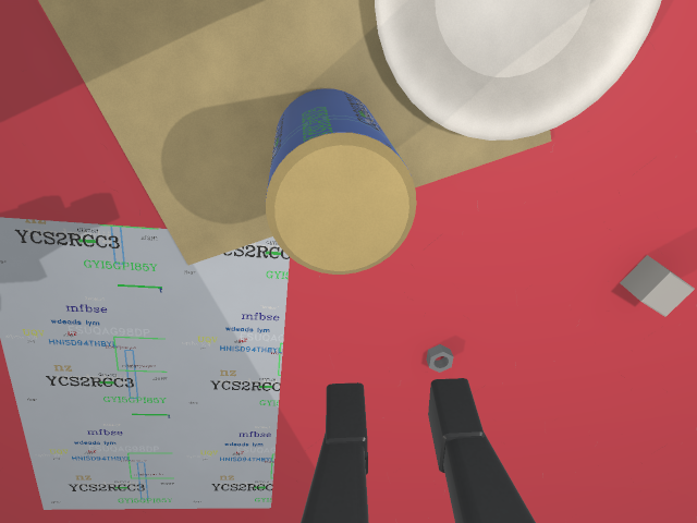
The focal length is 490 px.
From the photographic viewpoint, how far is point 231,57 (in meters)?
0.29

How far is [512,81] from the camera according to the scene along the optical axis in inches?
12.01

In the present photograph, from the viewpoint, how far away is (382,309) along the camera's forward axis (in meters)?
0.39

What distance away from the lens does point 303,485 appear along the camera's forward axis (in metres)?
0.47

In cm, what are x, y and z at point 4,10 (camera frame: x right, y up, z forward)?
(-18.9, 13.8, 26.9)

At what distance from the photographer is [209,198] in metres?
0.33

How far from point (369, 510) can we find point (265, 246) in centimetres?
31.7

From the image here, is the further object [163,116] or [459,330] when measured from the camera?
[459,330]

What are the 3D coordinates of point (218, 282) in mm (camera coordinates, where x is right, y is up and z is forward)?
(-96, -16, 361)

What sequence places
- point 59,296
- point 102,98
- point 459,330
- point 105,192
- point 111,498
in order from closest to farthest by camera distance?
point 102,98 < point 105,192 < point 59,296 < point 459,330 < point 111,498

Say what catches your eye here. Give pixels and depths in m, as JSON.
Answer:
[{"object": "nut", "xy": [442, 362], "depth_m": 0.412}, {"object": "can", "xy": [337, 185], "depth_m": 0.204}, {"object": "block", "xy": [657, 286], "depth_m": 0.365}]

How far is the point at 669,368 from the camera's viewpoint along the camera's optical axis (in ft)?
1.47

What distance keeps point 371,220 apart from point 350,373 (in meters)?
0.23

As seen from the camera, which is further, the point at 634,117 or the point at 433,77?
the point at 634,117

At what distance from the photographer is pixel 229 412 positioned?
0.42 metres

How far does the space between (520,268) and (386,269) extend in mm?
106

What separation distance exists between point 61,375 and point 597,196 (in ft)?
1.42

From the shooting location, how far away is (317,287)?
1.216ft
